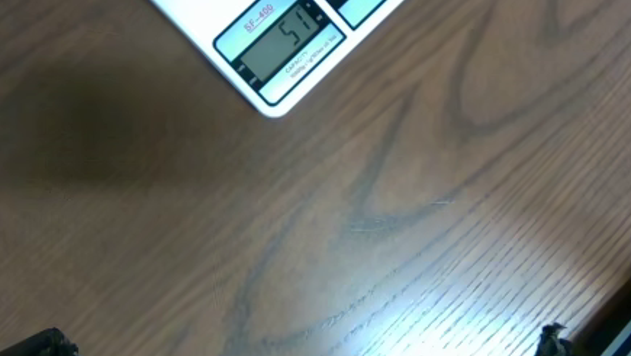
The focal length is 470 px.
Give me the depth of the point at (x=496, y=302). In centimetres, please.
The depth is 32 cm.
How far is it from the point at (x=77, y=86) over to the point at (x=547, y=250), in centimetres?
~33 cm
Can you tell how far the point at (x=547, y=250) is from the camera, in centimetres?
32 cm.
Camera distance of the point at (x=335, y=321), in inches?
The depth is 12 in.
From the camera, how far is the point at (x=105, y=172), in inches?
That's 12 in.
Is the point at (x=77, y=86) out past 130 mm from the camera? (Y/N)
Y
